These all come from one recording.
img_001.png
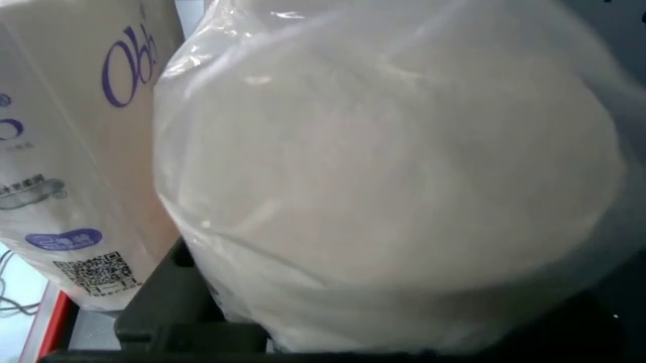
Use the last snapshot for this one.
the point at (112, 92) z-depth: 108 mm.
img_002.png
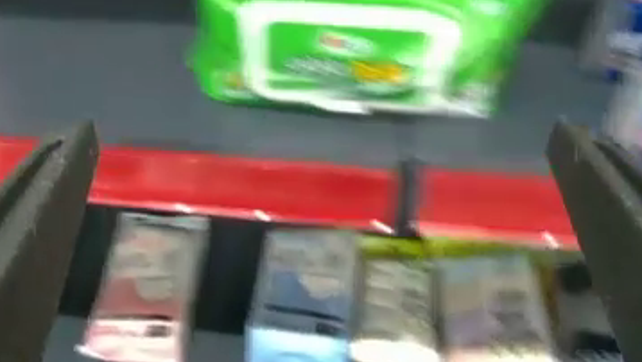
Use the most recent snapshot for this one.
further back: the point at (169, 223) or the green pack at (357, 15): The point at (169, 223).
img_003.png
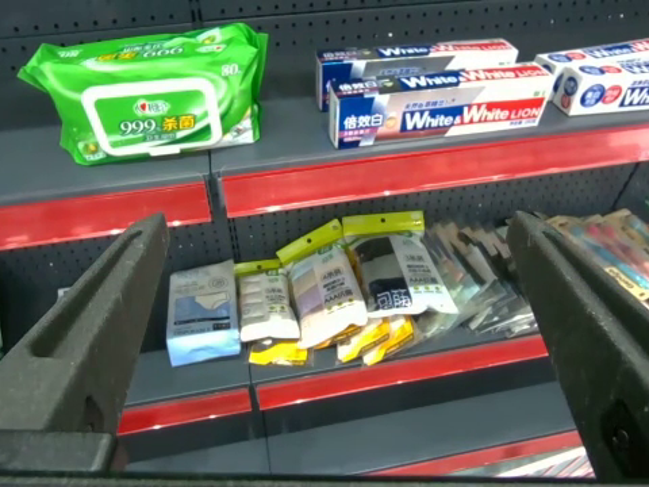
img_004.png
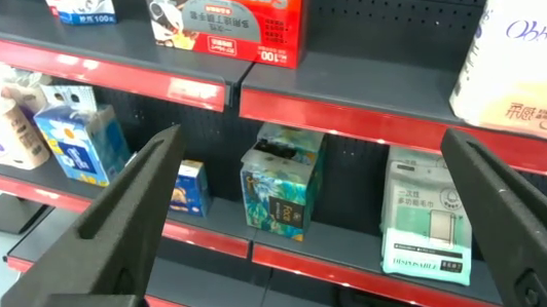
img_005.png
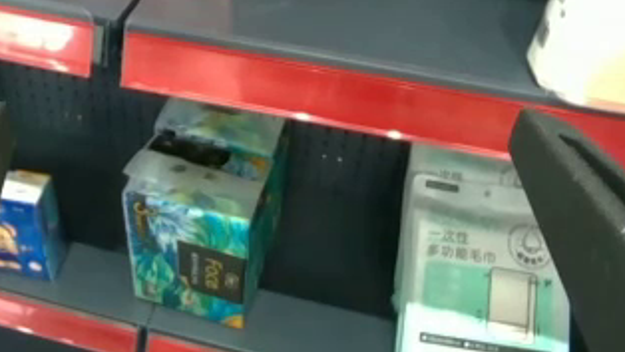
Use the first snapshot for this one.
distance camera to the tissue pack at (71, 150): 105 mm.
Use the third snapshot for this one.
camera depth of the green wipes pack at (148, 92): 375 mm.
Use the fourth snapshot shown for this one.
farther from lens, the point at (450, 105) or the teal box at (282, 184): The teal box at (282, 184).
